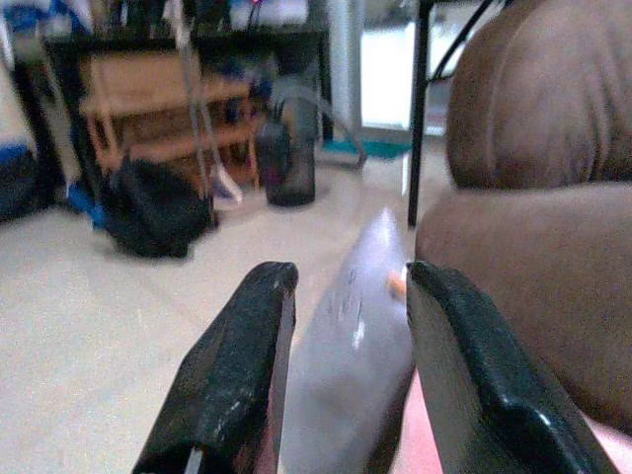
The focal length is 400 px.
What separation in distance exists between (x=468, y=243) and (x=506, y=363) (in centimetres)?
46.0

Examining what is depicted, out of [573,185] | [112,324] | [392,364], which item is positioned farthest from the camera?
[112,324]

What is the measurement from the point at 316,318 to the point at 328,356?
8.2cm

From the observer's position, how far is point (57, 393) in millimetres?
782

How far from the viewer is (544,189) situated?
2.046 feet

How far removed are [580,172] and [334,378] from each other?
50.0cm

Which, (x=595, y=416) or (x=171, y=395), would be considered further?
(x=595, y=416)

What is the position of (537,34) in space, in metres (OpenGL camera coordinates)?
(0.312, 0.295, -0.574)

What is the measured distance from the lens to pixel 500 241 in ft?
1.57

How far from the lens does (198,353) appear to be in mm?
67

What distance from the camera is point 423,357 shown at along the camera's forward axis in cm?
8.8

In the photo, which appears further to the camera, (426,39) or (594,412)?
(426,39)

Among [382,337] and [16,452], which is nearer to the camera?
[382,337]

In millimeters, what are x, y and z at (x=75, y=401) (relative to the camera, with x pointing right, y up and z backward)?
(-468, -310, -763)

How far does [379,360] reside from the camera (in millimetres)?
445

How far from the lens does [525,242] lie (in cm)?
46.2

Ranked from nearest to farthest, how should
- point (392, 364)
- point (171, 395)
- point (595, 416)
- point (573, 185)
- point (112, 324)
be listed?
point (171, 395) < point (595, 416) < point (392, 364) < point (573, 185) < point (112, 324)

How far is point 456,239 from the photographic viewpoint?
20.20 inches

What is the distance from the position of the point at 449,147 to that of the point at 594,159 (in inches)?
8.90

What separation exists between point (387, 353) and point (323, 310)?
0.473 feet

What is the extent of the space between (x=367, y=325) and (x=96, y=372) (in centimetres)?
65.6

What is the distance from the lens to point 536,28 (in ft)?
1.89

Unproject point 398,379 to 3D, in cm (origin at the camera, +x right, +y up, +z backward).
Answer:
(8.6, -15.5, -44.3)
